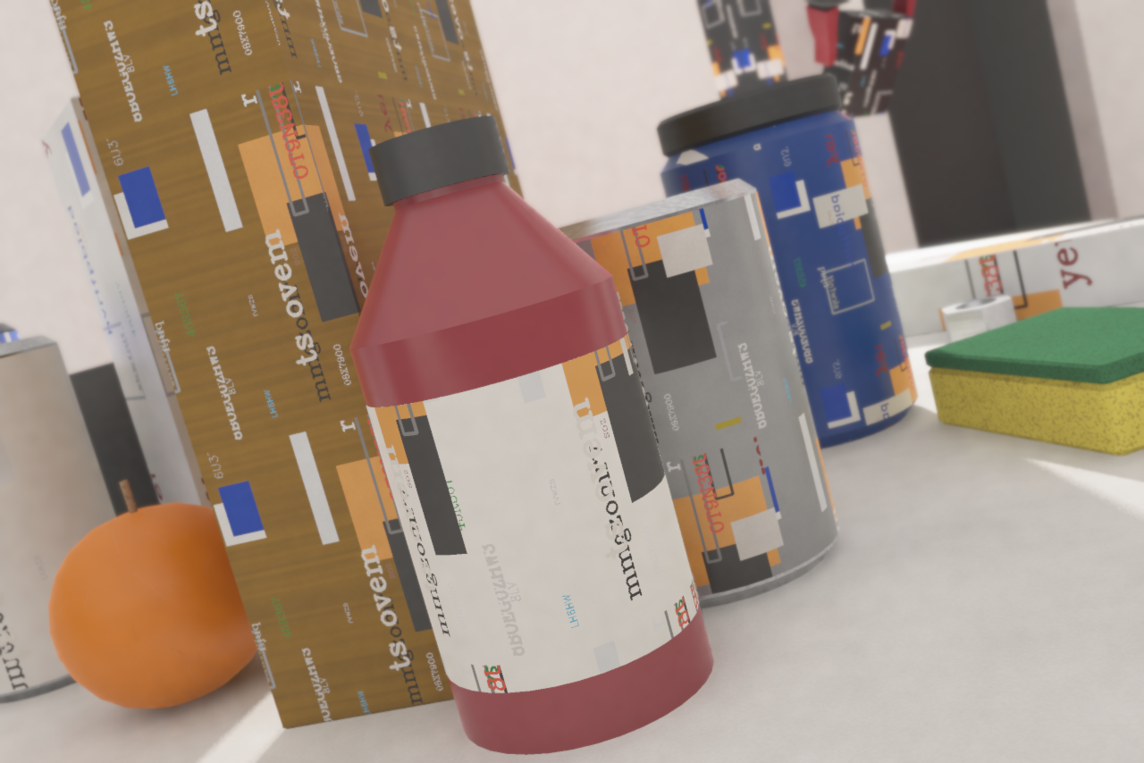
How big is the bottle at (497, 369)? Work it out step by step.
Real size ≈ 13.9 cm
Endpoints: (427, 128), (605, 740)
Size in pixels = √((605 − 427)² + (740 − 128)²) = 637 px
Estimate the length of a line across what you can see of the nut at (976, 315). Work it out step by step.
Real size ≈ 3.3 cm
Endpoints: (946, 325), (1012, 304)
Size in pixels = √((1012 − 946)² + (325 − 304)²) = 69 px
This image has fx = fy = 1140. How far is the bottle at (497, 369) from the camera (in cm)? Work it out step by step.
Distance from the camera = focal length × real size / size in pixels = 1140 × 13.9 / 637 = 24.9 cm
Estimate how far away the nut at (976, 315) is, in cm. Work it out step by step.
Distance from the camera = focal length × real size / size in pixels = 1140 × 3.3 / 69 = 54.5 cm
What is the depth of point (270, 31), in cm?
27.1
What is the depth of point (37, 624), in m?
0.396
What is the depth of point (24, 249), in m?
4.932
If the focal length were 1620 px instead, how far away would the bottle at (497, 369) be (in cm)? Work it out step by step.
Distance from the camera = focal length × real size / size in pixels = 1620 × 13.9 / 637 = 35.4 cm
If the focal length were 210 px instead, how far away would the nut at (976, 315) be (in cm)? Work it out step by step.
Distance from the camera = focal length × real size / size in pixels = 210 × 3.3 / 69 = 10.0 cm
